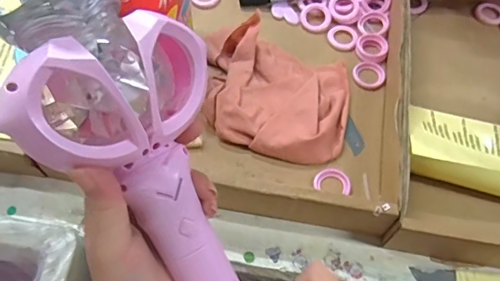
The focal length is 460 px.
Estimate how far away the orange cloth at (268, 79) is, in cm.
50.7
